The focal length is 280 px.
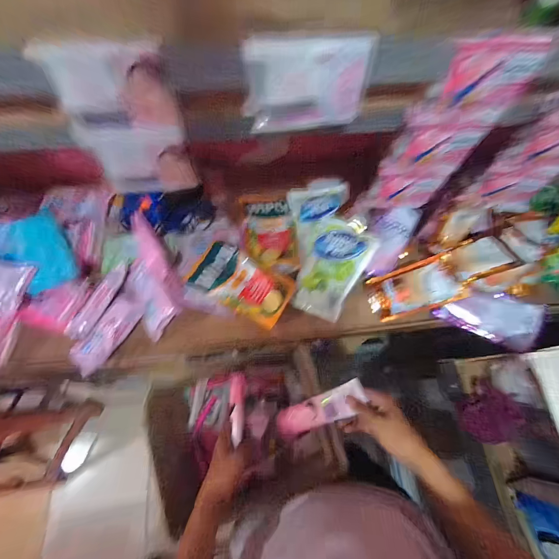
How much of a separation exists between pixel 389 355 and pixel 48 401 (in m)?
1.420

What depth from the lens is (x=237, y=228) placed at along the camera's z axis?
0.700 meters

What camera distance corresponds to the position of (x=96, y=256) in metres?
0.689

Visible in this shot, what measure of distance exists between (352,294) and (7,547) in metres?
1.685

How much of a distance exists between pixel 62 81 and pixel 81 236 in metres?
0.510

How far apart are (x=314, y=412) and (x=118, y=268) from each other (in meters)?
0.508

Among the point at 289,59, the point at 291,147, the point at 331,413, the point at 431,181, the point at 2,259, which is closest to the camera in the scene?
the point at 289,59

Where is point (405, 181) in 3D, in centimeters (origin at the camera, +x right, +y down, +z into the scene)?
(19.0, -14.8, 41.9)

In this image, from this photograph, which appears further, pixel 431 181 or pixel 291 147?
pixel 291 147

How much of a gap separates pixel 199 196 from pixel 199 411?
0.581 m

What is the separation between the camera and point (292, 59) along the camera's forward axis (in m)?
0.260

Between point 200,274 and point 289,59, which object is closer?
point 289,59

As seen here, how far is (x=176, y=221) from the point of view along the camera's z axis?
706mm

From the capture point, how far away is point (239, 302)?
0.626 meters

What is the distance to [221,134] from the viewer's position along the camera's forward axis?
28.19 inches

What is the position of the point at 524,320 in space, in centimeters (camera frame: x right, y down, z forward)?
(51.9, 8.7, 58.9)

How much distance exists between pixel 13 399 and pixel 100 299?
1.023 m

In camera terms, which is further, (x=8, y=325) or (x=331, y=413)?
(x=8, y=325)

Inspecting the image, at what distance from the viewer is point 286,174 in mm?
793

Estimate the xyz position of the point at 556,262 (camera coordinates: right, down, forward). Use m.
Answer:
(0.661, -0.042, 0.664)

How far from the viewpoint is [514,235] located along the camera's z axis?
683 millimetres

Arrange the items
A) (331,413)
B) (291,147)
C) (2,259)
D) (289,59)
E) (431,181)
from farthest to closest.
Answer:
(291,147) → (2,259) → (331,413) → (431,181) → (289,59)

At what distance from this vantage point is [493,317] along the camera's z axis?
0.602 meters
